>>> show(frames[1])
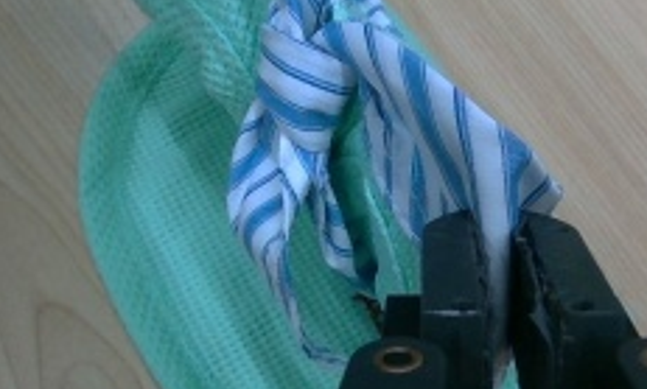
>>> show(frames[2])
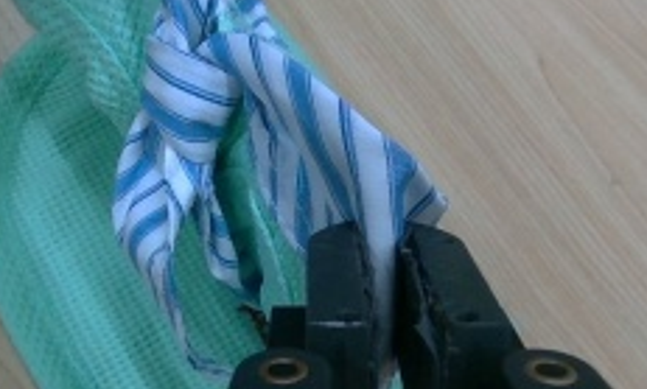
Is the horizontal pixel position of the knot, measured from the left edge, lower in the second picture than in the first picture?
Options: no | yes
yes
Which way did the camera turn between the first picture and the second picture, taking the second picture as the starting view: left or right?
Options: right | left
left
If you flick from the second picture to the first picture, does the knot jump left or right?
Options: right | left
right
